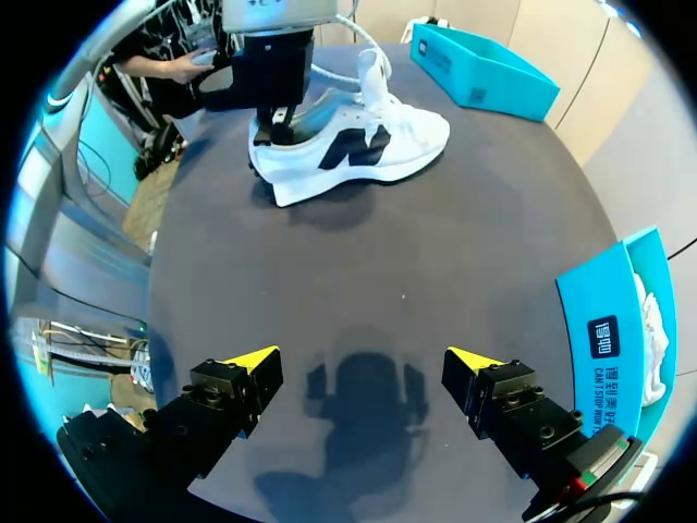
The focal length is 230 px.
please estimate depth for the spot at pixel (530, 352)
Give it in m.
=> 0.227
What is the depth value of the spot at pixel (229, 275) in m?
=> 0.265
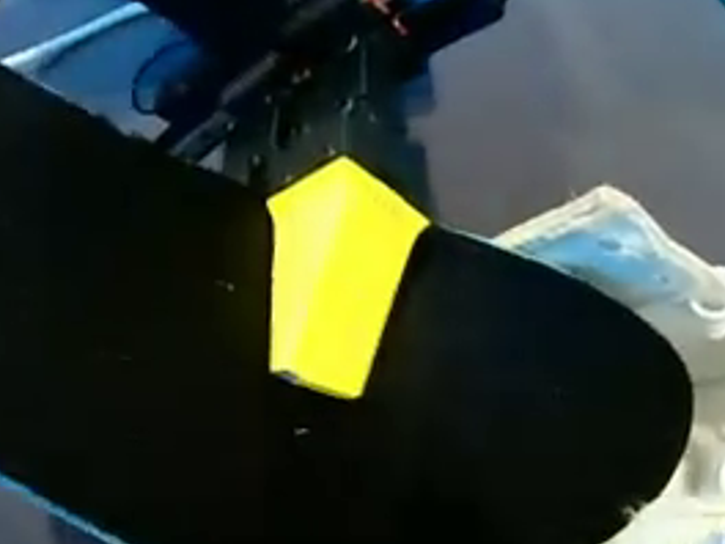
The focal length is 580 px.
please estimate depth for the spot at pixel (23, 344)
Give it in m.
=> 0.068
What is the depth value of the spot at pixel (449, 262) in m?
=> 0.112
